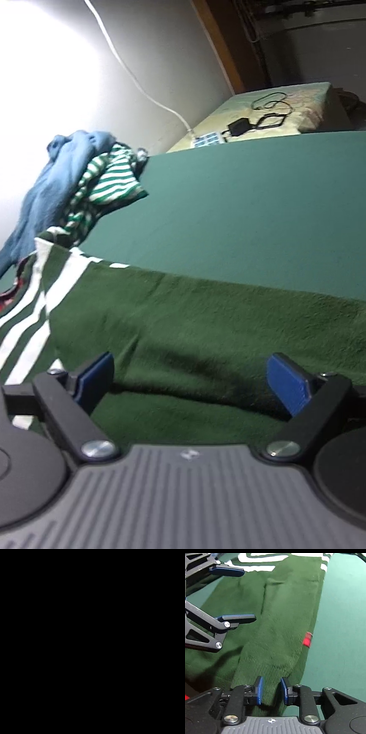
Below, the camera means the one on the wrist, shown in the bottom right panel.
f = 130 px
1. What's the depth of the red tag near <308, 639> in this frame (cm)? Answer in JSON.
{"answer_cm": 19.9}
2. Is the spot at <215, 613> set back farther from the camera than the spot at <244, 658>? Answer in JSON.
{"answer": true}
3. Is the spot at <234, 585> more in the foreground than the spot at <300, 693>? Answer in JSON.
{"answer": false}
